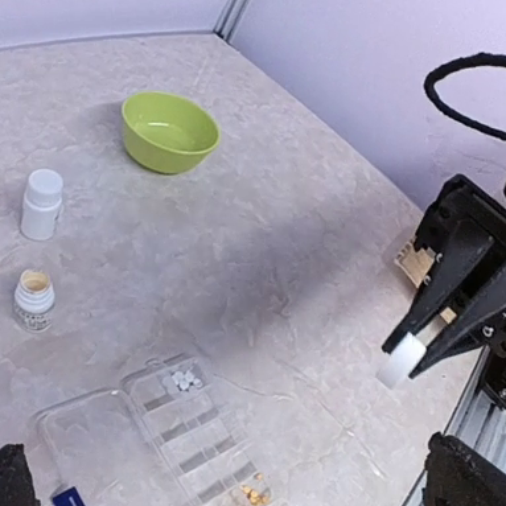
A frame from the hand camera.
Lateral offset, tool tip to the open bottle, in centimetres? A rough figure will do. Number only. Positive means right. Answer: -13
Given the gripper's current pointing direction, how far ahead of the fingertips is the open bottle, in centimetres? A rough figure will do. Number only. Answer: 19
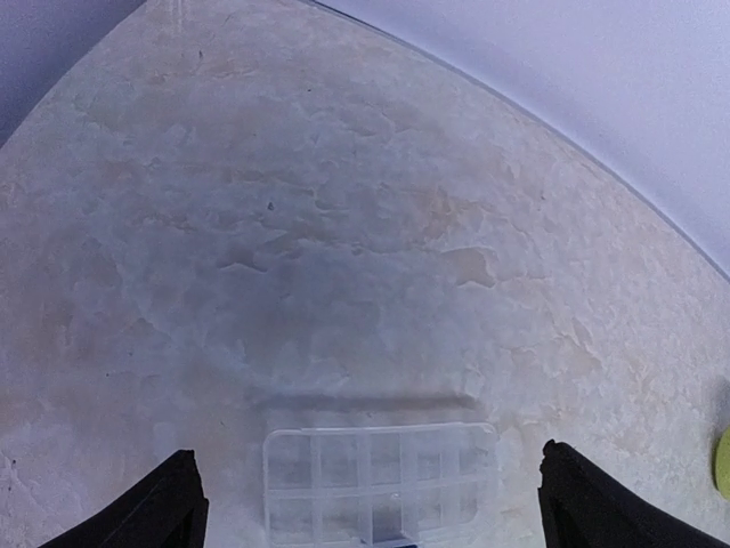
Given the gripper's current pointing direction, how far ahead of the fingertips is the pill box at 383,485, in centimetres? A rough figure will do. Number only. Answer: 7
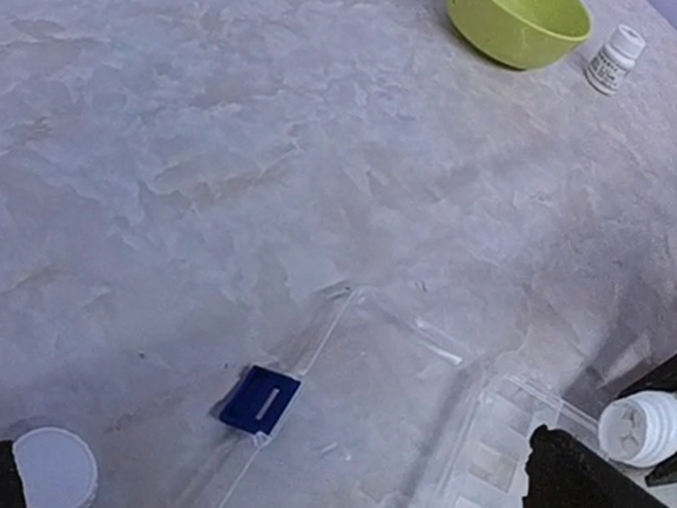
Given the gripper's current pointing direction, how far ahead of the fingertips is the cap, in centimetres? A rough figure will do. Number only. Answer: 4
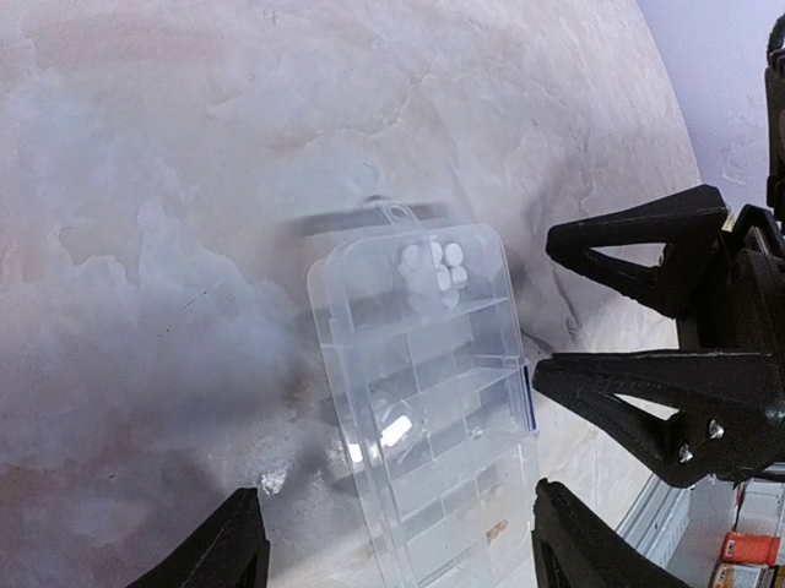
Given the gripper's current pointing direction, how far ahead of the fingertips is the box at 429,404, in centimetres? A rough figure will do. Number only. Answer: 5
